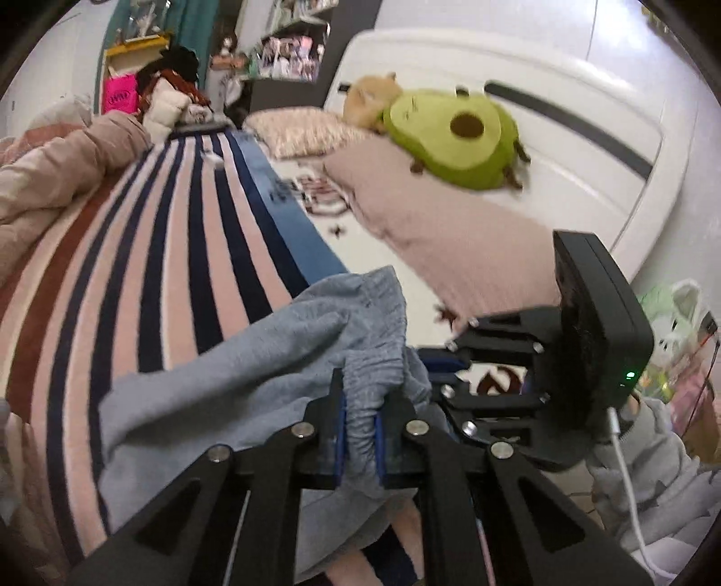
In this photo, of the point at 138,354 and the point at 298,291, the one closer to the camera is the point at 138,354.
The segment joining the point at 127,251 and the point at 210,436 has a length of 37cm.
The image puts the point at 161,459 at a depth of 15cm.
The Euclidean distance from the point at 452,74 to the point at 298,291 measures 89cm.
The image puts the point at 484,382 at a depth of 30cm.
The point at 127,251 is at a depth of 34cm.
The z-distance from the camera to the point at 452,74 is 65cm.
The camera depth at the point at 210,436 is 17cm.
